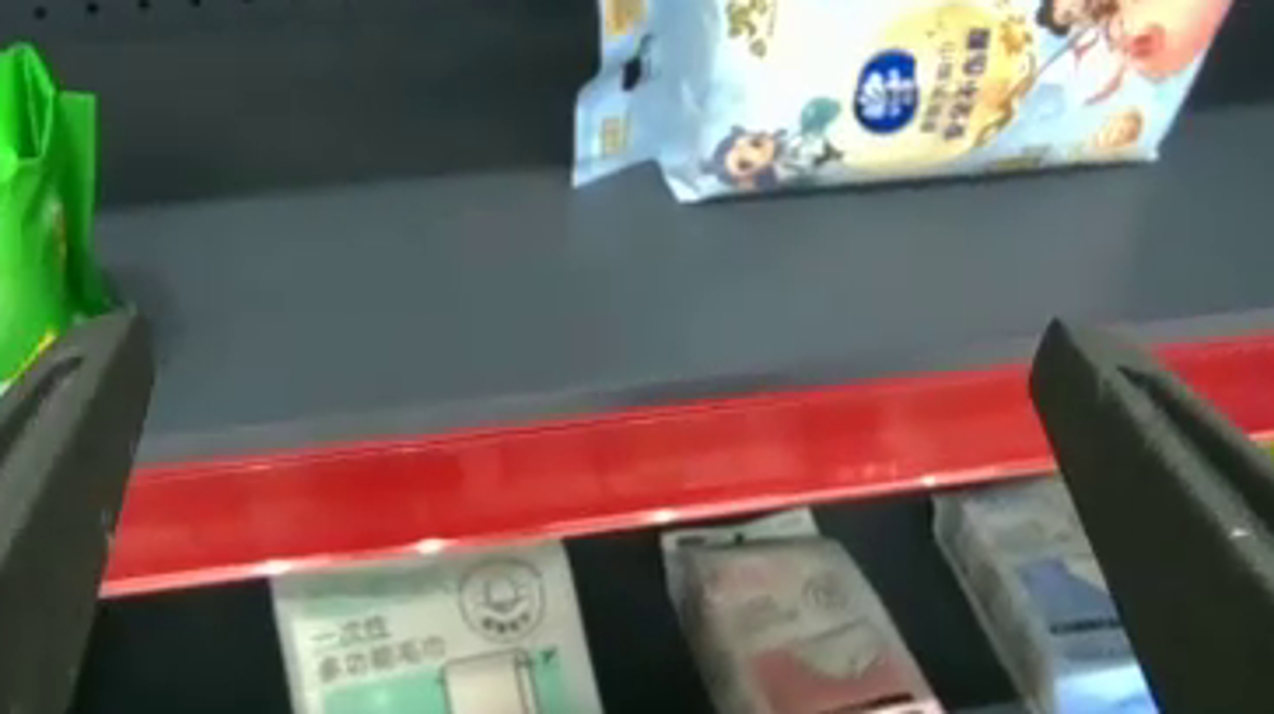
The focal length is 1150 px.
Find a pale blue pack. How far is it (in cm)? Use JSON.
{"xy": [939, 19], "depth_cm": 40.3}
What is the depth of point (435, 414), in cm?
36.5
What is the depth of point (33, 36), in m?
0.575
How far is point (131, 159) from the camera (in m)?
0.493
